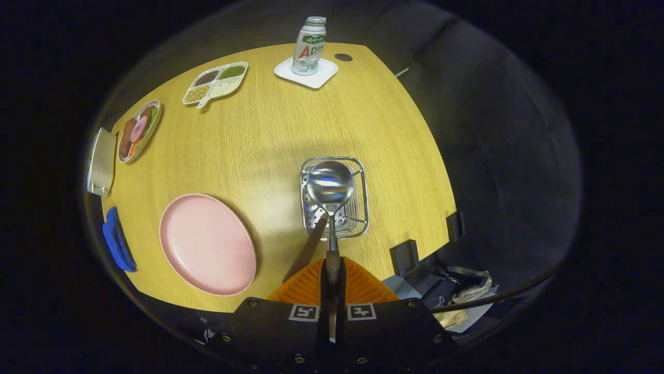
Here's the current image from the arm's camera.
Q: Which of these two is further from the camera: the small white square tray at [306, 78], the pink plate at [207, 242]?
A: Comparing the pink plate at [207, 242] and the small white square tray at [306, 78], the more distant object is the small white square tray.
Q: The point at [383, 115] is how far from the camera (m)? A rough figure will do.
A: The camera is separated from the point at [383, 115] by 0.33m.
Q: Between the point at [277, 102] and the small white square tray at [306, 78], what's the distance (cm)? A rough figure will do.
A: Measured in 3D, the distance from the point at [277, 102] to the small white square tray at [306, 78] is 10cm.
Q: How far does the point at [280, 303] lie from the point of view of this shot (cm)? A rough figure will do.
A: The camera sees the point at [280, 303] at a depth of 7cm.
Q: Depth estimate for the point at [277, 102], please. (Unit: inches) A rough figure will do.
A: From the lens, the point at [277, 102] is about 11in away.
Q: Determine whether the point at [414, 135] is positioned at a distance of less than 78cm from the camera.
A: Yes.
